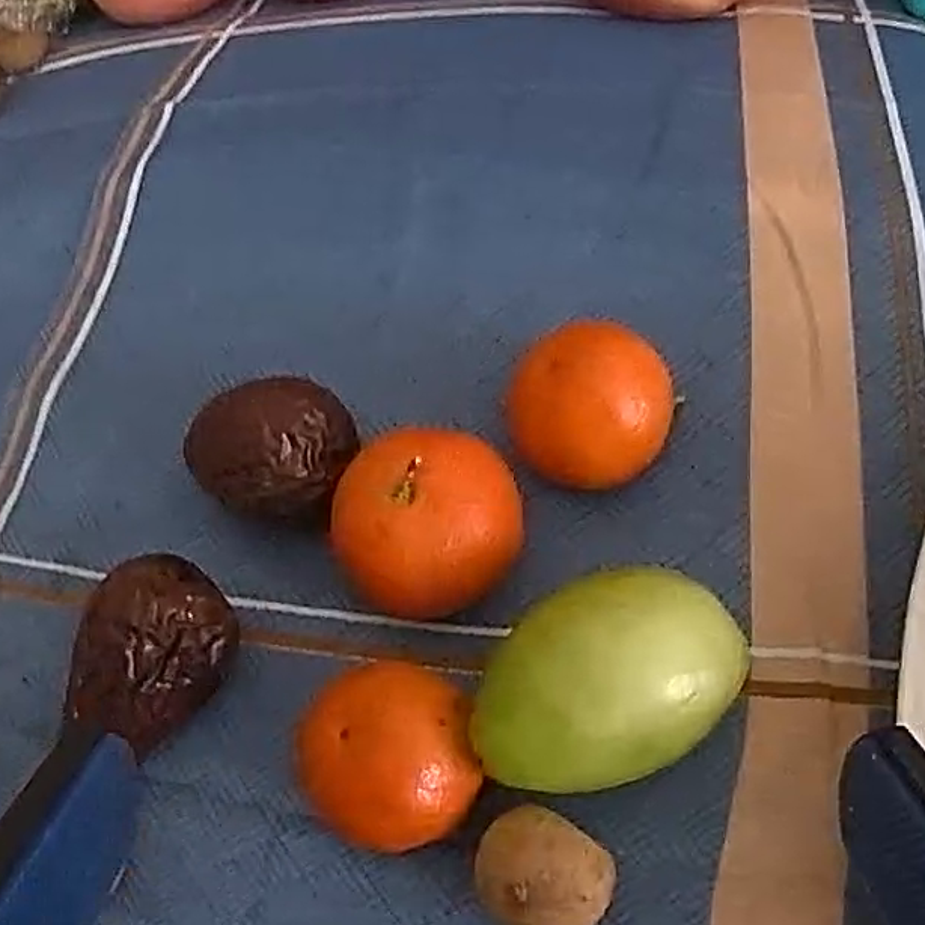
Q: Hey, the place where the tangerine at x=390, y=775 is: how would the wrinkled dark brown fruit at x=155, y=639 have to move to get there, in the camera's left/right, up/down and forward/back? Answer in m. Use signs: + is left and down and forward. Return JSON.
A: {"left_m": -0.049, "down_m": 0.019, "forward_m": -0.020}
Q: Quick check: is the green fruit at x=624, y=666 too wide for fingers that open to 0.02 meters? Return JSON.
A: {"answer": true}
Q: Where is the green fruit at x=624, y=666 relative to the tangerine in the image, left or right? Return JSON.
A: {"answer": "right"}
